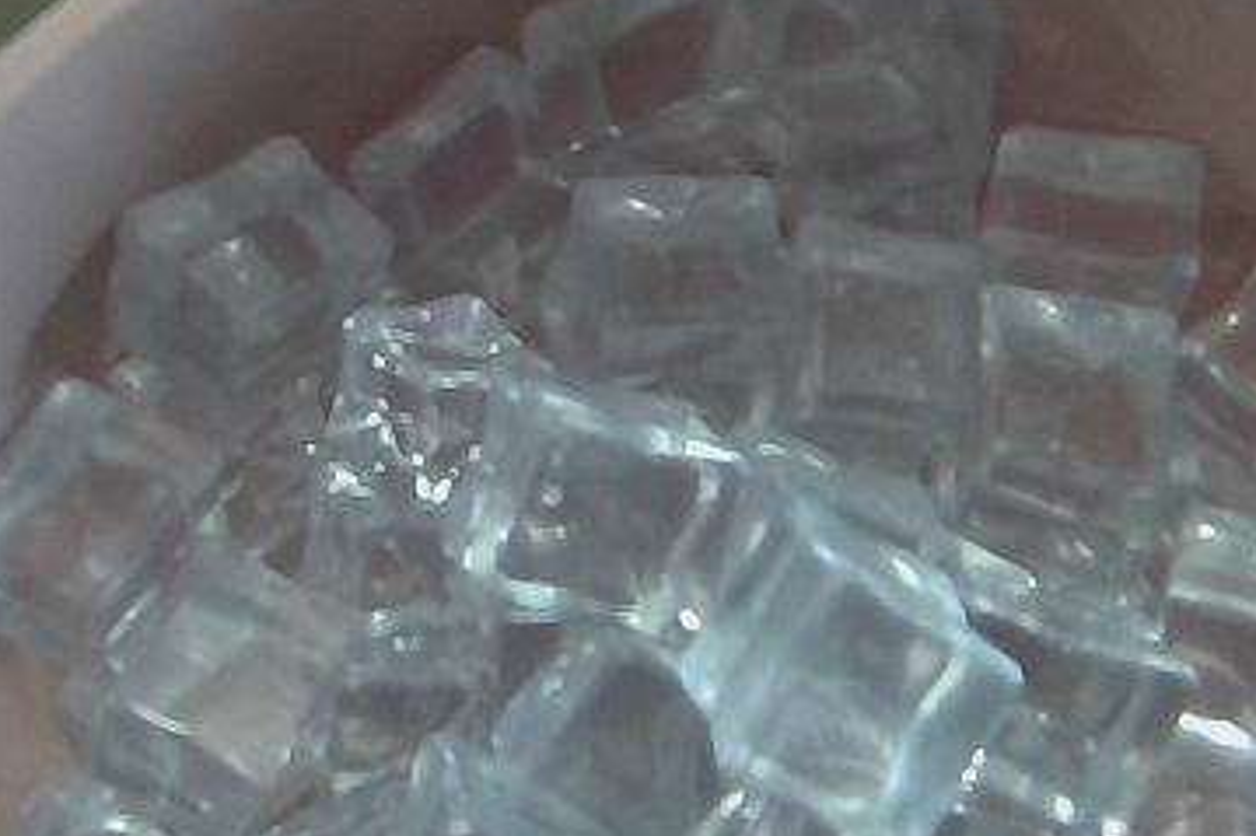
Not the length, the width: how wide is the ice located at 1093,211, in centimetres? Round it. 2 centimetres
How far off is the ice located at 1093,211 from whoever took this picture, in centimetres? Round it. Roughly 18 centimetres.
